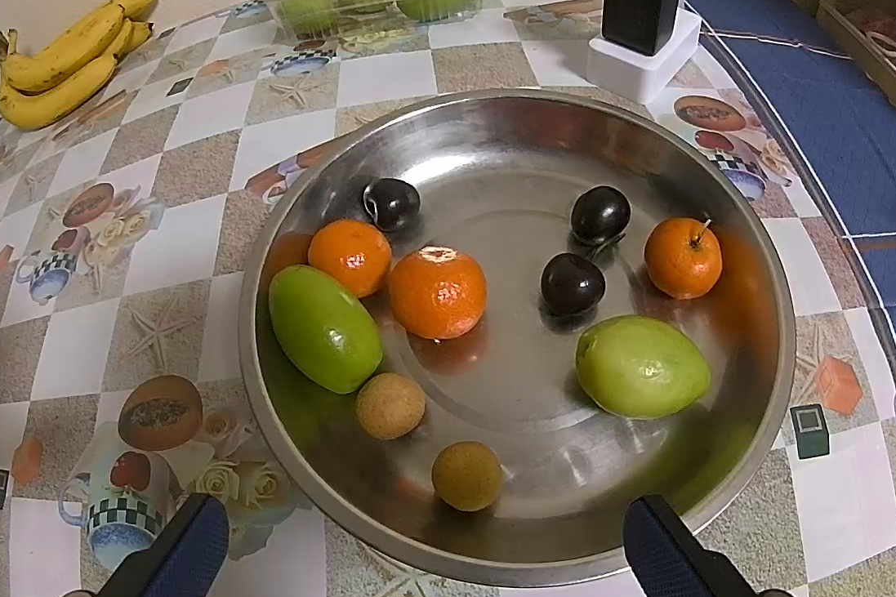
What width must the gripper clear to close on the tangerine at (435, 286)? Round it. roughly 4cm
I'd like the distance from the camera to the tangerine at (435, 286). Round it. roughly 19cm
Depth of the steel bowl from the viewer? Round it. roughly 25cm
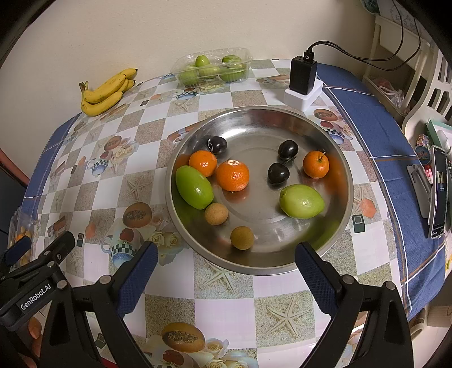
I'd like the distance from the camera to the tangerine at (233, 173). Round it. roughly 20cm
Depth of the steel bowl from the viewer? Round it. roughly 26cm
